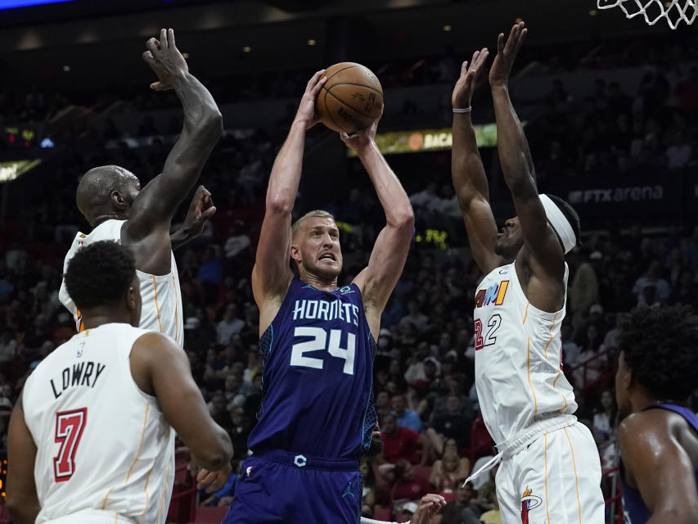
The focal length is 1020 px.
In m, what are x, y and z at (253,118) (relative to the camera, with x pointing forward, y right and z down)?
(22.08, -2.07, -3.11)

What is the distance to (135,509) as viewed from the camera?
3.37 metres

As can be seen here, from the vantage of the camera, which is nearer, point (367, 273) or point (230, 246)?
point (367, 273)

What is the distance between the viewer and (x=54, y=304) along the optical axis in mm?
17256

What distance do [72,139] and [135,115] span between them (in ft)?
5.43

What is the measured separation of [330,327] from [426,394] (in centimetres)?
776

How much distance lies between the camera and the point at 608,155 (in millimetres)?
16324

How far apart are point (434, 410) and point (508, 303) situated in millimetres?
6349

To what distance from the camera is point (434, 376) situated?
40.4ft

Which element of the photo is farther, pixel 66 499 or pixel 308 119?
pixel 308 119

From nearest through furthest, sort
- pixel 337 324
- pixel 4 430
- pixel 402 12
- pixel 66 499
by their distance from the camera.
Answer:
1. pixel 66 499
2. pixel 337 324
3. pixel 4 430
4. pixel 402 12

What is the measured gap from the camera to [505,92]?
5.30 metres

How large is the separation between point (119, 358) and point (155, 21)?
20362 mm

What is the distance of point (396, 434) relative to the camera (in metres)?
10.7

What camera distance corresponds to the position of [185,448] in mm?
11493

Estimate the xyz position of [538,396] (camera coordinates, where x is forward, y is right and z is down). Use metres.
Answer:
(4.91, 0.92, 0.65)

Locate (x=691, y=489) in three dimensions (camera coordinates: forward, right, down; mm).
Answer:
(2824, 955, 633)

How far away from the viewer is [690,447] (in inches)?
115

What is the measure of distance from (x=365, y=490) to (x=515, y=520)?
516cm

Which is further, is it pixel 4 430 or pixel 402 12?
pixel 402 12

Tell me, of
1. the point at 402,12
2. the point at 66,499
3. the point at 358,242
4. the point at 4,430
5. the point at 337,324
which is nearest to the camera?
the point at 66,499

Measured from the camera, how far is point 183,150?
4.68 metres

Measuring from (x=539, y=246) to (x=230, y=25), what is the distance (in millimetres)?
17881
